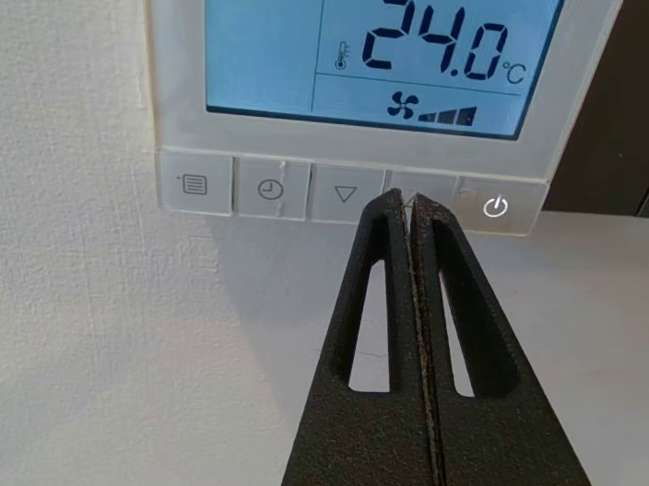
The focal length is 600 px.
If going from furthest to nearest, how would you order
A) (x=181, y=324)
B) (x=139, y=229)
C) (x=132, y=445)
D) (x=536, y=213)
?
(x=132, y=445), (x=181, y=324), (x=139, y=229), (x=536, y=213)

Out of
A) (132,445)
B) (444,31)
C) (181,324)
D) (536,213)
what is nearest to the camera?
(444,31)

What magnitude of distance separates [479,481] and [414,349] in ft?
0.078

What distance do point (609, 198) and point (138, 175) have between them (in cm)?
11.3

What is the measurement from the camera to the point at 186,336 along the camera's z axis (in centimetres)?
17.8

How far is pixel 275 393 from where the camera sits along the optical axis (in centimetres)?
19.4

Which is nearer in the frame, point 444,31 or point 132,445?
point 444,31

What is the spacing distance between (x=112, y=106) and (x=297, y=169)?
4.5cm

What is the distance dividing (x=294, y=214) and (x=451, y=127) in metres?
0.038

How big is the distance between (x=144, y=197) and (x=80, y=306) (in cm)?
4.2

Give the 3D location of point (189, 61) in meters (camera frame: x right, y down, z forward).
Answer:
(-0.024, -0.032, 0.107)

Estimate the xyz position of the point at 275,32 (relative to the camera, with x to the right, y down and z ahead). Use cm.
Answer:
(-0.9, -3.7, 10.5)

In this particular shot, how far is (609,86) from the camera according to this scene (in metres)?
0.122

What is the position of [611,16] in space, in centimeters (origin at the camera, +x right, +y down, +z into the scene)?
(5.2, -4.1, 10.5)

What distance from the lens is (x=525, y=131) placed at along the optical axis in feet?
0.392

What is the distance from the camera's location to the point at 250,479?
0.721 ft

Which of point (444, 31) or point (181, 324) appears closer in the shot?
point (444, 31)

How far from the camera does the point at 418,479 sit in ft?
0.234

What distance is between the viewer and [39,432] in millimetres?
200

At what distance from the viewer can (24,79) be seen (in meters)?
0.130

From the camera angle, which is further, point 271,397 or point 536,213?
point 271,397

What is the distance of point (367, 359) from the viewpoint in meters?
0.185
